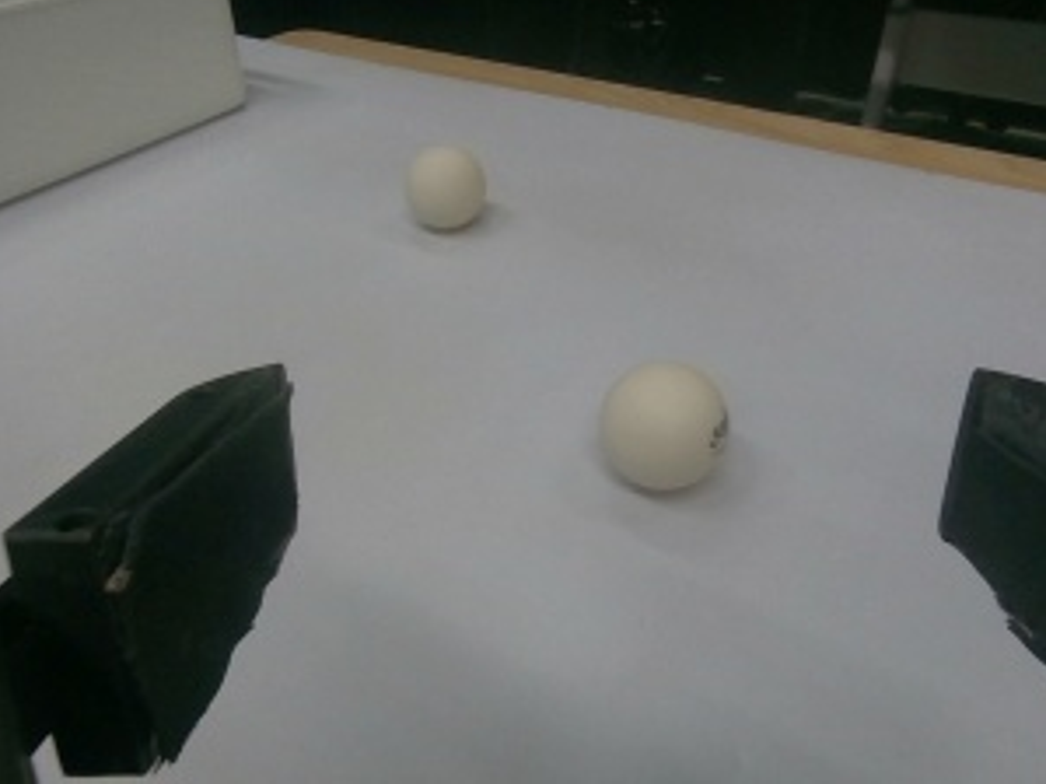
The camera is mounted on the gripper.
> How wide is the smooth cream ball seen at column 662, row 421, so I know how far to open the claw?
1. 64 mm 2. 37 mm 3. 12 mm 4. 21 mm
2
